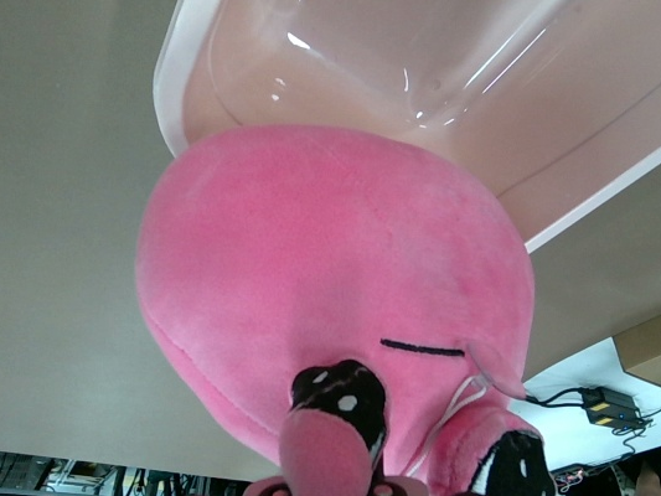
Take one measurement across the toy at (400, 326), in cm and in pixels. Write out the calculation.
Real size ≈ 15.9 cm
Edges: (180, 375), (532, 297)
Size in pixels = √((532 - 180)² + (375 - 297)²) = 361 px
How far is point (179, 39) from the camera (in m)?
0.187
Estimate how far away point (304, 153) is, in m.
0.205
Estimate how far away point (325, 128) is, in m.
0.219
